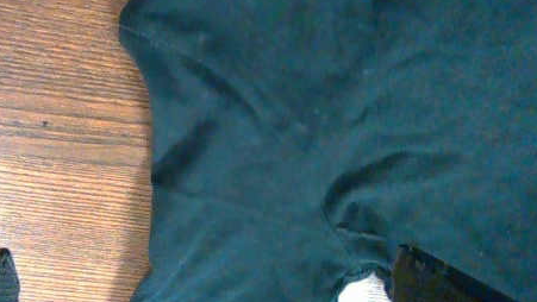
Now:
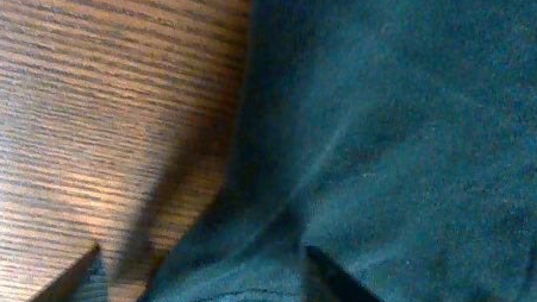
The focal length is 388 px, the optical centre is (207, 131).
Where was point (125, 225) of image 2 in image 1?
[110, 286]
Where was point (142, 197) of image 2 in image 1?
[117, 272]
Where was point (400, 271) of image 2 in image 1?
[255, 299]
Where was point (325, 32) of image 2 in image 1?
[186, 195]
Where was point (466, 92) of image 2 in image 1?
[259, 209]
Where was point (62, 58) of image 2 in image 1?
[79, 215]
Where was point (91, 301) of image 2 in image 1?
on the gripper
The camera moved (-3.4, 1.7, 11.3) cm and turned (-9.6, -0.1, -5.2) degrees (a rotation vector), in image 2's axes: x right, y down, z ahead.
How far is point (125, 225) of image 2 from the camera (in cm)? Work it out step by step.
Same point in image 1: (110, 286)
Lens distortion: small
Corrected for the turn = (110, 286) rotated by (9.6, 0.1, 5.2) degrees = (105, 206)
Parallax in x = 105 - 125 = -20 px
Pixels from centre = 105 - 207 = -102 px
Depth = (focal length * move right - pixels from centre * move ahead) / parallax = (388 * (-3.4) - (-102) * 11.3) / (-20) = (-1319.2 - (-1152.6)) / (-20) = -166.6 / (-20) = 8.3 cm
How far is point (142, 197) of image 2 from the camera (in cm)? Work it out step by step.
Same point in image 1: (117, 272)
Lens distortion: small
Corrected for the turn = (117, 272) rotated by (9.6, 0.1, 5.2) degrees = (113, 194)
Parallax in x = 113 - 142 = -29 px
Pixels from centre = 113 - 207 = -94 px
Depth = (focal length * move right - pixels from centre * move ahead) / parallax = (388 * (-3.4) - (-94) * 11.3) / (-29) = (-1319.2 - (-1062.2)) / (-29) = -257 / (-29) = 8.9 cm
